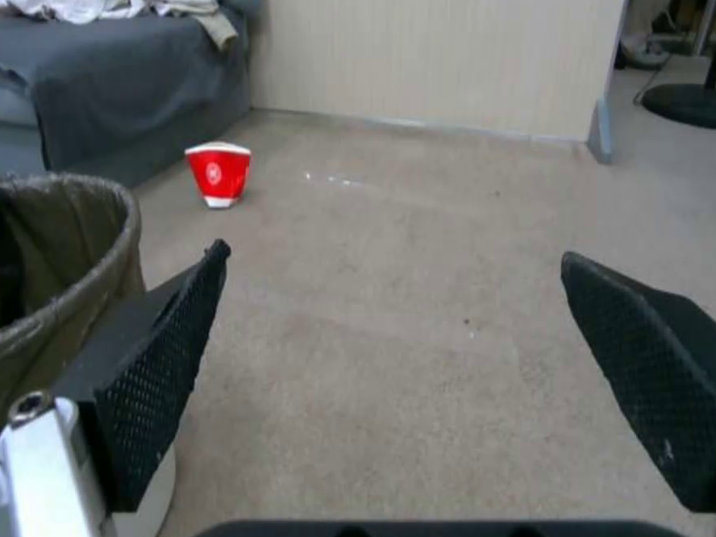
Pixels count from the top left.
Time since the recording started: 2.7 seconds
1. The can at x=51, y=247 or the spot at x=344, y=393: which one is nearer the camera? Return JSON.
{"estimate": "can at x=51, y=247"}
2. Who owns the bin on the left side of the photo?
I can't tell from the photo who owns the bin.
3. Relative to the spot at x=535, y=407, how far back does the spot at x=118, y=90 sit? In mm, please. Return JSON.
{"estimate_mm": 378}
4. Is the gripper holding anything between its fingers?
No, the gripper's fingers are open with nothing between them.
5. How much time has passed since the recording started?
2.7 seconds have passed since the recording started.
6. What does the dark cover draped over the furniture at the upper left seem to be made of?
Fabric
